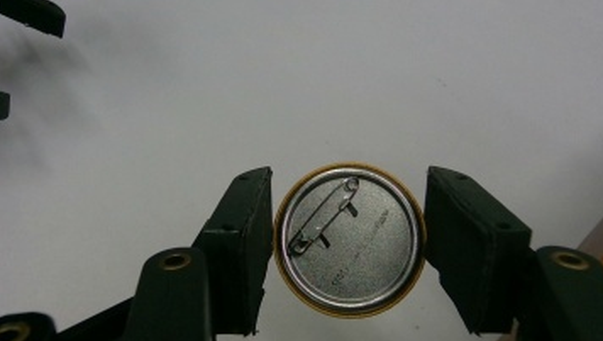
Does the photo show a round pin badge?
yes
